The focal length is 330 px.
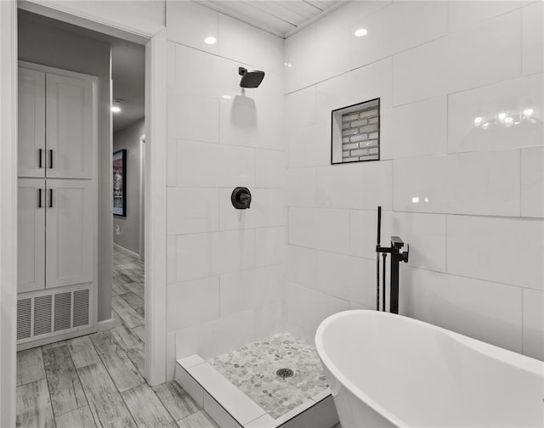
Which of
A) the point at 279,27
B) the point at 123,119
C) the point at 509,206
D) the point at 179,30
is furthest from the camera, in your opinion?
the point at 123,119

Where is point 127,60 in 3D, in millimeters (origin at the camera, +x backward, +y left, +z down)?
(-3557, 1563, -1664)

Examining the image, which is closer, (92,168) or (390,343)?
(390,343)

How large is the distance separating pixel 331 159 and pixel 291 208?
0.54 m

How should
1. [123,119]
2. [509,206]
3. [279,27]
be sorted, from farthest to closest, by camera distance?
[123,119], [279,27], [509,206]

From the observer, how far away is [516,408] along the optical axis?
1223 mm

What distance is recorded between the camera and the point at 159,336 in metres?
2.06

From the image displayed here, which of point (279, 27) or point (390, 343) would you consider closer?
point (390, 343)

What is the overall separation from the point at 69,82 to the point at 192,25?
51.8 inches

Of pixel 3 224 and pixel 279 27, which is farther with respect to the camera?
pixel 279 27

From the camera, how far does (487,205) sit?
1.54m

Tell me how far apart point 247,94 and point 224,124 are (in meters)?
0.32

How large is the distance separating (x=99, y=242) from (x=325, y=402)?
92.3 inches

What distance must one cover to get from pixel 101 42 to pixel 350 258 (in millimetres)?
2839

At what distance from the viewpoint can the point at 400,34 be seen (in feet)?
6.15

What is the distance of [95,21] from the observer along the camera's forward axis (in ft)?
5.88

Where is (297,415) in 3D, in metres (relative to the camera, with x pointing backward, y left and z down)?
(-1.59, -0.12, 0.98)

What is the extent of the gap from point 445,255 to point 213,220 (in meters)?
1.44

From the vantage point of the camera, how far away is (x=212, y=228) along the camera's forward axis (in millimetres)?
2275

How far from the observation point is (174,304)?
212 cm

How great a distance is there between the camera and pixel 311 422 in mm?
1662

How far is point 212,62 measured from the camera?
7.34 ft

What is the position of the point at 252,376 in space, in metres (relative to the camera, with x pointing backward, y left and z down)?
(-2.06, 0.13, 1.02)
